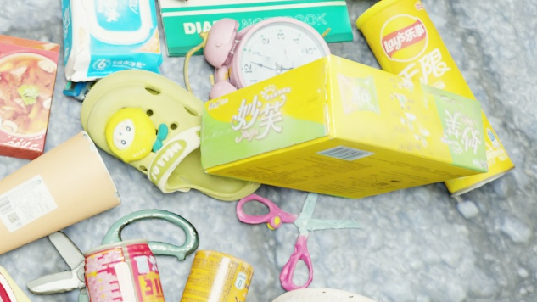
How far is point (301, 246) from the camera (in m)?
0.770
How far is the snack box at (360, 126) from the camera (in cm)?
69.5
